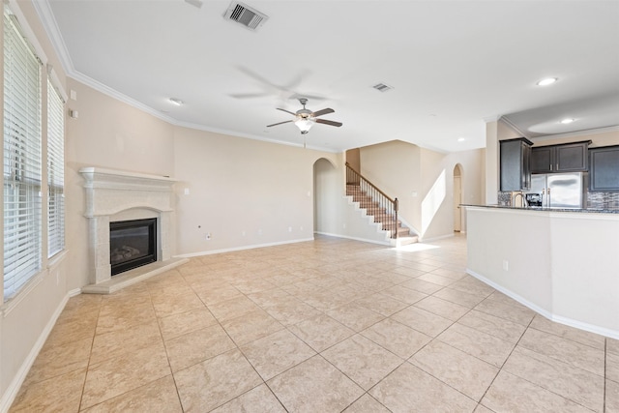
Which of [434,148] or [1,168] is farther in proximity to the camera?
[434,148]

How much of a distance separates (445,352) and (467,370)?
0.75 feet

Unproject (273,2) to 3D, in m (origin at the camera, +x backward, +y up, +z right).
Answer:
(-2.09, 1.69, -0.30)

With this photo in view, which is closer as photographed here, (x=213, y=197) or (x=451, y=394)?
(x=451, y=394)

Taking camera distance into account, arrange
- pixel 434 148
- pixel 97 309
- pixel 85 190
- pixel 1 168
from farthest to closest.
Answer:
pixel 434 148
pixel 85 190
pixel 97 309
pixel 1 168

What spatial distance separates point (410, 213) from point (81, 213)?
7.58 m

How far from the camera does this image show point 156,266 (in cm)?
452

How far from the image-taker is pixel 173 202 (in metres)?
5.31

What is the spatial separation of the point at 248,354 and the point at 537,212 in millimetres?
3494

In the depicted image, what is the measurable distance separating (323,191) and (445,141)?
4.08 m

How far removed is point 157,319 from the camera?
2760mm

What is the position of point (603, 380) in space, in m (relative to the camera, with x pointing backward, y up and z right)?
(-1.80, -1.24, 2.09)

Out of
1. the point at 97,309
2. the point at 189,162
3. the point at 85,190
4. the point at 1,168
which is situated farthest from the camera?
the point at 189,162

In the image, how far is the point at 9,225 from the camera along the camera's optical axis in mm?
1797

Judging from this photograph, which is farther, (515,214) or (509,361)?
(515,214)

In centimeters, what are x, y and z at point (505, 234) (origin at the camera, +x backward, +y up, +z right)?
(-353, -39, 273)

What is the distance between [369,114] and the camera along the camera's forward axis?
15.8 feet

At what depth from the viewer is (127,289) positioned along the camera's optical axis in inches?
144

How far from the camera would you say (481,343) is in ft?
7.46

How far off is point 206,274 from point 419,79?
4465 mm

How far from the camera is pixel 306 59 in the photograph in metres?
2.92

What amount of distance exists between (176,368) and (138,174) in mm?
3331

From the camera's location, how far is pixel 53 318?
8.77 ft
